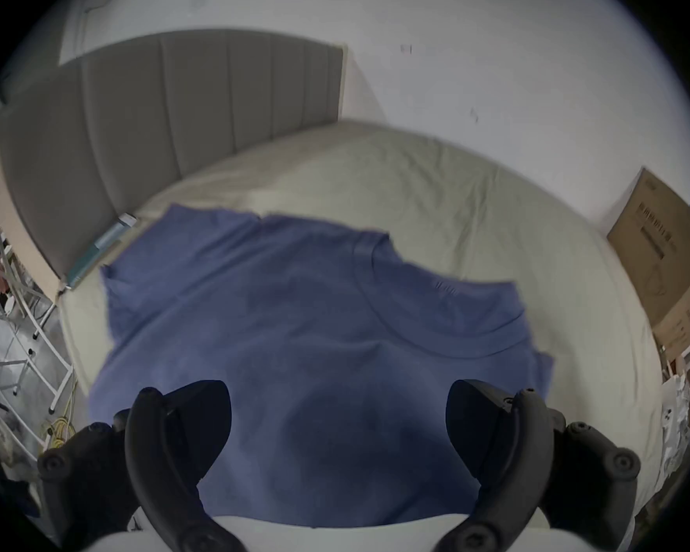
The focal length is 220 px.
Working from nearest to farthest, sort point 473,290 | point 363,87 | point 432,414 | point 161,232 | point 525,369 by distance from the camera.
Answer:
1. point 432,414
2. point 525,369
3. point 473,290
4. point 161,232
5. point 363,87

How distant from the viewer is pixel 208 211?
275 millimetres

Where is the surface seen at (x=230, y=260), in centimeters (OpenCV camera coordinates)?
(-11.8, -1.6, 21.1)

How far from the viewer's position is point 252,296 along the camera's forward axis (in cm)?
18.2

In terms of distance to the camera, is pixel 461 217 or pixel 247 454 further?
pixel 461 217

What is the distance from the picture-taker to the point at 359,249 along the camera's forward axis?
24.1cm

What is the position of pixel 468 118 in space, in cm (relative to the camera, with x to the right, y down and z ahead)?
(51.7, -65.8, 68.9)

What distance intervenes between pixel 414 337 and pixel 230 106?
59.1 cm

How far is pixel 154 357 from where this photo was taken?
130mm

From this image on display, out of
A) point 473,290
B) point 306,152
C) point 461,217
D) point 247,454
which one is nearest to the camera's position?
point 247,454

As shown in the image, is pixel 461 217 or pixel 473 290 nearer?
pixel 473 290

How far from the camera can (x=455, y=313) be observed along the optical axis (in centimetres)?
18.9

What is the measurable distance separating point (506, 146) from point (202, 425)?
1.143 meters

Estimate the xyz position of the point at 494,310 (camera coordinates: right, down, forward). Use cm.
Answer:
(15.4, 3.4, 19.4)

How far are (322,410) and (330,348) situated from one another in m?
0.046

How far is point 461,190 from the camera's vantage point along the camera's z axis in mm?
399

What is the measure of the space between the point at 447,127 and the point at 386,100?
0.292m

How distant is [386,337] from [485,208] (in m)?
0.356

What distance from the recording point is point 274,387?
13.3 cm

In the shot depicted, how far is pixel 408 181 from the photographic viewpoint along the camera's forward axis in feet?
1.274

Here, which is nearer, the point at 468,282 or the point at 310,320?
the point at 310,320

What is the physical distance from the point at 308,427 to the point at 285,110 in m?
0.754

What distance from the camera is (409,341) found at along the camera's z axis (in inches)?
6.60
